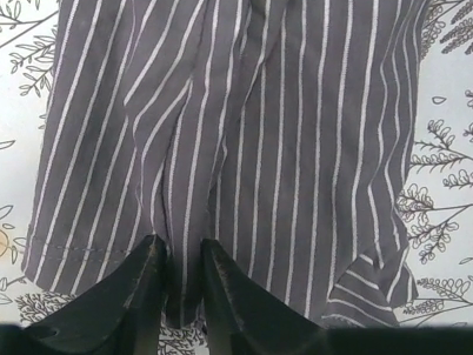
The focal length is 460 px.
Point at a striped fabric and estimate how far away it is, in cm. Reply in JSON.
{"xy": [233, 98], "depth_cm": 13.1}
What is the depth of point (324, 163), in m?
0.14
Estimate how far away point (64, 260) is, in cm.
15.3
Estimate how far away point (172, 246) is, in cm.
14.2
